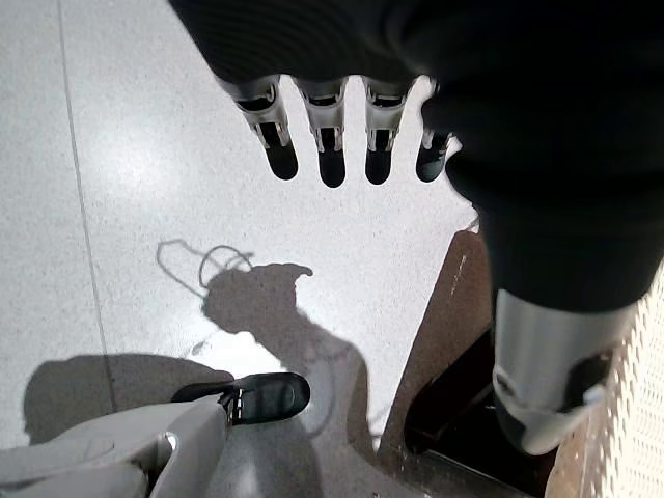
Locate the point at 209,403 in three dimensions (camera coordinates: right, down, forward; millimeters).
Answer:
(-166, 172, 416)

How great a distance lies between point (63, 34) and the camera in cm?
50.0

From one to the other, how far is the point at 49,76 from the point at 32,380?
0.440 meters

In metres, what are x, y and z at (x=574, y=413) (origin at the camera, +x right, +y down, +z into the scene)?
(0.059, 0.037, 0.082)

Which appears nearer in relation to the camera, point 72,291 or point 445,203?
point 72,291

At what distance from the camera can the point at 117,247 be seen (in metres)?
0.474

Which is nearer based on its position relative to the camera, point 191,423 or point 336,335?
point 191,423

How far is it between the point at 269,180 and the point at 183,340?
29.0 cm

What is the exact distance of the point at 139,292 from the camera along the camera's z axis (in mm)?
473

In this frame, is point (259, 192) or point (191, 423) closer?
point (191, 423)

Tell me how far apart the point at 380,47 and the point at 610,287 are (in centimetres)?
6.4

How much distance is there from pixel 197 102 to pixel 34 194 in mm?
272

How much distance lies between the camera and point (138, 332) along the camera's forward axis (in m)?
0.465

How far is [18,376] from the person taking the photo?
1.361ft

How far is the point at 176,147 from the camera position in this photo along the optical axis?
1.708 ft

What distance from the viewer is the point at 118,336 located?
45.6 cm

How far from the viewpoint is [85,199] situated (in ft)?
1.547

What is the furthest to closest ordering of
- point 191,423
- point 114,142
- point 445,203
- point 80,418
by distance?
1. point 445,203
2. point 114,142
3. point 80,418
4. point 191,423

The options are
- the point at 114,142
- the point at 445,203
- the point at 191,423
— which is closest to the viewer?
the point at 191,423

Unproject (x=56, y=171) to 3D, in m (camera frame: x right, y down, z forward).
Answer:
(-0.405, -0.138, 0.466)

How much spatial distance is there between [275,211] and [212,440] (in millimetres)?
347

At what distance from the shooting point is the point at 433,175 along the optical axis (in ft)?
0.570

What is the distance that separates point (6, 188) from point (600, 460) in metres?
0.706
